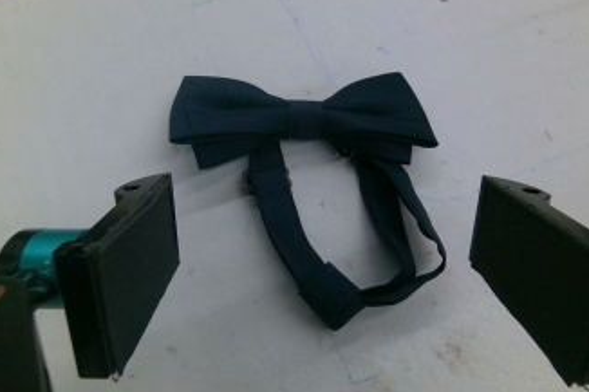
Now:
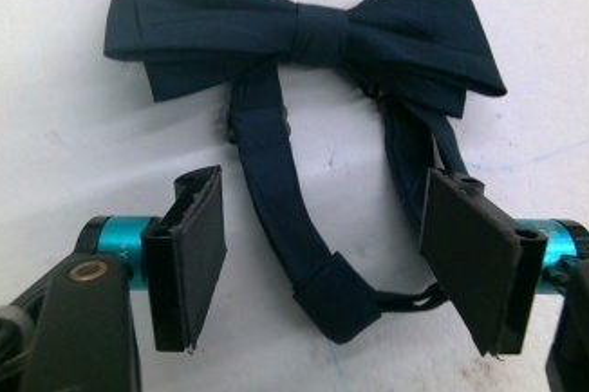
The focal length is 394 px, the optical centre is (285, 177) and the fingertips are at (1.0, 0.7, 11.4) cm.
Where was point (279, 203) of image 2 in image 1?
[285, 232]
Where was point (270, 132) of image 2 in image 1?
[276, 184]
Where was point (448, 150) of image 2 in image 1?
[403, 188]
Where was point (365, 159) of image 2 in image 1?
[347, 200]
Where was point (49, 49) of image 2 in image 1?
[131, 143]
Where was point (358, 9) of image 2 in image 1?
[330, 100]
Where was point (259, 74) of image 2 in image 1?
[267, 147]
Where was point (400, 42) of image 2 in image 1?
[359, 118]
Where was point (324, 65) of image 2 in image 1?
[311, 139]
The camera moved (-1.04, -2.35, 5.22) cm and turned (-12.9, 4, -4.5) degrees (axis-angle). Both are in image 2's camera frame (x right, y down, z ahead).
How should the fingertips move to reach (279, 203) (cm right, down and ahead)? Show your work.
Match in image 1: (285, 232)
Lens distortion: small
Corrected for the turn = (285, 232) rotated by (12.9, -4, 4.5) degrees = (257, 142)
Disparity in y = 142 - 203 = -61 px
Pixels from centre = 142 - 177 = -35 px
Depth = (focal length * move down - pixels from centre * move ahead) / disparity = (394 * (-2.35) - (-35) * 5.22) / (-61) = (-925.9 - (-182.7)) / (-61) = -743.2 / (-61) = 12.2 cm
Right of the camera = (x - centre x) * depth / focal length = (279 - 285) * 12.2 / 394 = -0.2 cm
Down from the camera = (y - centre y) * depth / focal length = (203 - 177) * 12.2 / 394 = 0.8 cm
From the fingertips = (right, down, depth) - fingertips = (-0.2, 0.8, 12.2) - (1.0, 0.7, 11.4) = (-1.2, 0.1, 0.8) cm
Would closing now pinch that exact spot? maybe
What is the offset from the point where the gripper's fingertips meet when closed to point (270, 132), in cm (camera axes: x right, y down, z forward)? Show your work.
Match in image 1: (276, 184)
Lens distortion: small
Corrected for the turn = (276, 184) rotated by (12.9, -4, 4.5) degrees = (251, 92)
Disparity in y = 92 - 132 = -40 px
Pixels from centre = 92 - 177 = -85 px
Depth = (focal length * move down - pixels from centre * move ahead) / disparity = (394 * (-2.35) - (-85) * 5.22) / (-40) = (-925.9 - (-443.7)) / (-40) = -482.2 / (-40) = 12.1 cm
Right of the camera = (x - centre x) * depth / focal length = (270 - 285) * 12.1 / 394 = -0.5 cm
Down from the camera = (y - centre y) * depth / focal length = (132 - 177) * 12.1 / 394 = -1.4 cm
From the fingertips = (right, down, depth) - fingertips = (-0.5, -1.4, 12.1) - (1.0, 0.7, 11.4) = (-1.5, -2.1, 0.7) cm
Would closing now pinch that exact spot? maybe
